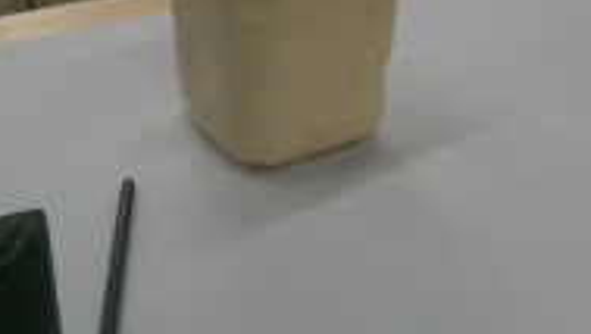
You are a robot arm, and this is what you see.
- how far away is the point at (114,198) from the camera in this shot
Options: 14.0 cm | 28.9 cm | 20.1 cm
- 28.9 cm
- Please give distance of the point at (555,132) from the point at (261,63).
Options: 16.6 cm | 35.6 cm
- 16.6 cm
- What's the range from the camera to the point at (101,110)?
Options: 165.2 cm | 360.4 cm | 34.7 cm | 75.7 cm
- 34.7 cm
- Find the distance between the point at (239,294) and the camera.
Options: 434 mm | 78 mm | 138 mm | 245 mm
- 245 mm
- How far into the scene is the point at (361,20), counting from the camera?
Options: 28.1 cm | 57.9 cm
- 28.1 cm
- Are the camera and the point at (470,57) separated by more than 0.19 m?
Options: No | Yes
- Yes
